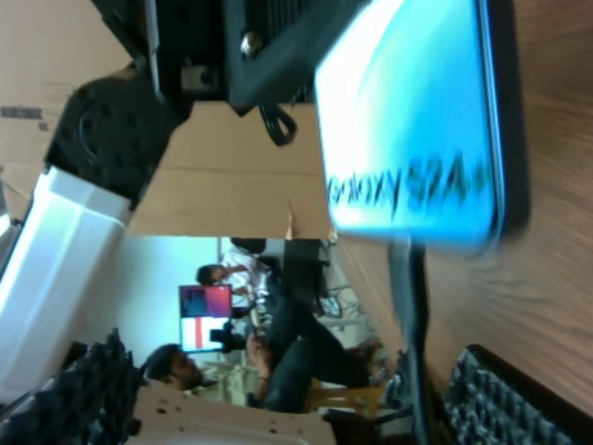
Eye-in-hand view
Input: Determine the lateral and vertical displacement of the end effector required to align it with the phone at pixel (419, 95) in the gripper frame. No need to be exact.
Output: 3 centimeters right; 6 centimeters up.
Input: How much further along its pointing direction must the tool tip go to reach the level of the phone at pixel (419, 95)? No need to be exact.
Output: 2 centimeters forward.
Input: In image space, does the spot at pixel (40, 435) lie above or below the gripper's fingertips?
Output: Below.
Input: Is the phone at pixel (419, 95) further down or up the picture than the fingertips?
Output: Up.
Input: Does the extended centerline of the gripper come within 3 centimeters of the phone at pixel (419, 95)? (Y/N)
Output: N
